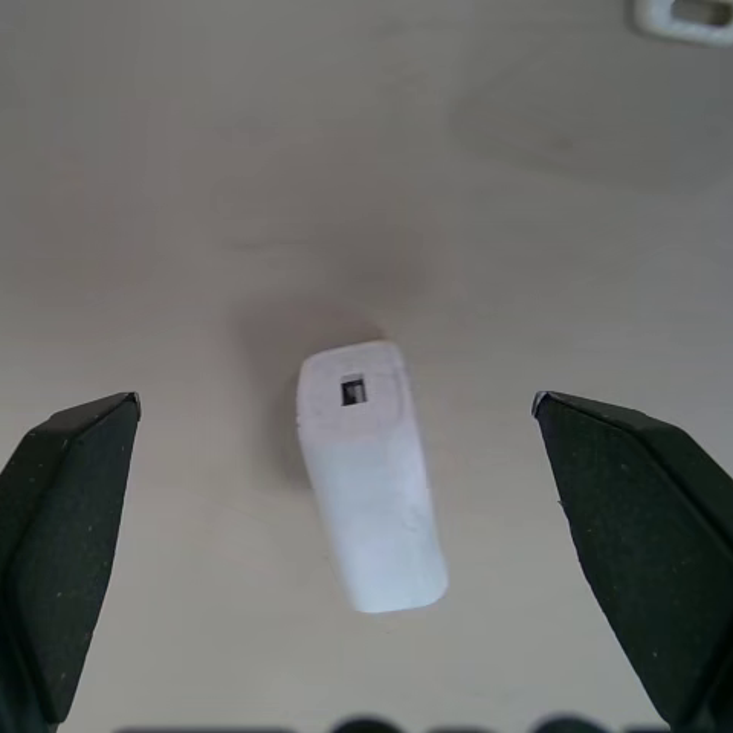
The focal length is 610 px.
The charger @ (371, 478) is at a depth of 11.6 cm.
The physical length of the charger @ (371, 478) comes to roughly 6.0 cm.
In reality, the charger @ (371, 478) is 2.3 cm wide.
